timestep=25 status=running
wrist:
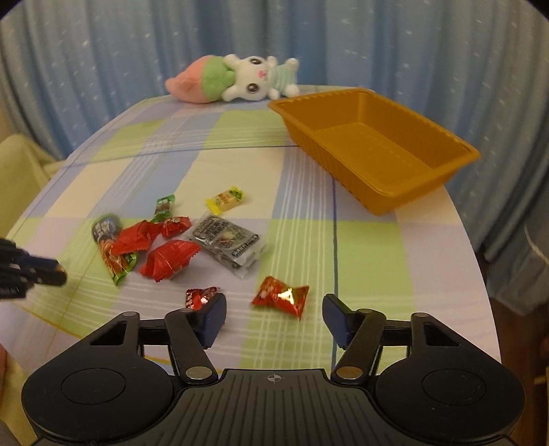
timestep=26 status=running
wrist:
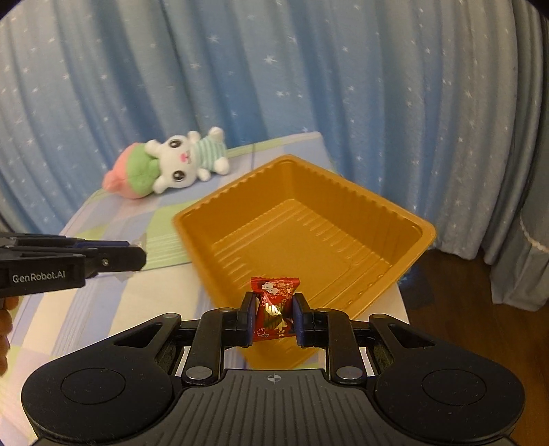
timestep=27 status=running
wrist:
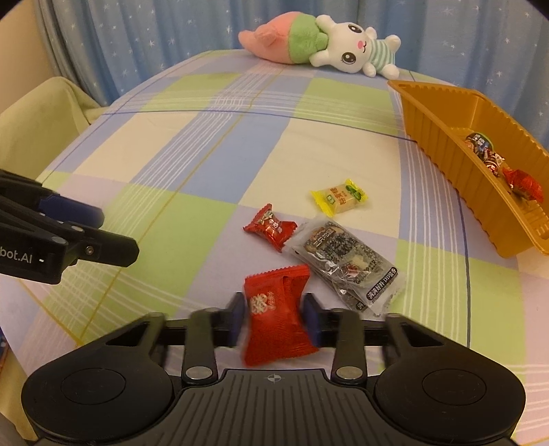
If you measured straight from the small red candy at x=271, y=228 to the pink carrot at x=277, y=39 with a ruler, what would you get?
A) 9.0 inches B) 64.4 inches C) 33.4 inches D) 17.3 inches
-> D
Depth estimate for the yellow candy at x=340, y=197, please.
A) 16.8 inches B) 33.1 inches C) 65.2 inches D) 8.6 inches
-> D
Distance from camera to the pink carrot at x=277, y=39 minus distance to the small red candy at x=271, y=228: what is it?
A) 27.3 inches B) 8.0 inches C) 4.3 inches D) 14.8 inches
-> B
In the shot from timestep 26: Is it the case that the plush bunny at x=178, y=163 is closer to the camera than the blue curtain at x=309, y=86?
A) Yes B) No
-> A
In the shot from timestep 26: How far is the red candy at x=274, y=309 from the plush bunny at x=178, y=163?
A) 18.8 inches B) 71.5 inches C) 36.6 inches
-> A
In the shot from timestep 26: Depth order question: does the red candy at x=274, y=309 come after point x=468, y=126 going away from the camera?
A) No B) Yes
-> A
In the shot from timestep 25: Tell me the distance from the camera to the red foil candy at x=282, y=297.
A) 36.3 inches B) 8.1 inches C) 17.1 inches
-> B
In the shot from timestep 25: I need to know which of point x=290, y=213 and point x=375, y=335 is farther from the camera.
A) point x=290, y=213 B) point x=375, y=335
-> A
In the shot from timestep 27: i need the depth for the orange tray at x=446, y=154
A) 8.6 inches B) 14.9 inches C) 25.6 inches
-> A
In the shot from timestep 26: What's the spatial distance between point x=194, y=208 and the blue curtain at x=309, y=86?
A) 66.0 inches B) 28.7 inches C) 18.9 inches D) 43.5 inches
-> C
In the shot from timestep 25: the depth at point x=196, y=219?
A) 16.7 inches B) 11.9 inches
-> B
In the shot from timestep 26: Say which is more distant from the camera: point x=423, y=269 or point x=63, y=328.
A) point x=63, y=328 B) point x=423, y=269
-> B
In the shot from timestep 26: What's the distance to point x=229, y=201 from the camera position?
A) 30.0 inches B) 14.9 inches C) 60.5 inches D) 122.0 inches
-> B
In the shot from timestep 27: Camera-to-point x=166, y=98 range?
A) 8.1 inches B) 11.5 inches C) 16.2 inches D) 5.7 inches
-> C
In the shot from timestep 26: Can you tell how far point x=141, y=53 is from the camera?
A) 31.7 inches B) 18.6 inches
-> B
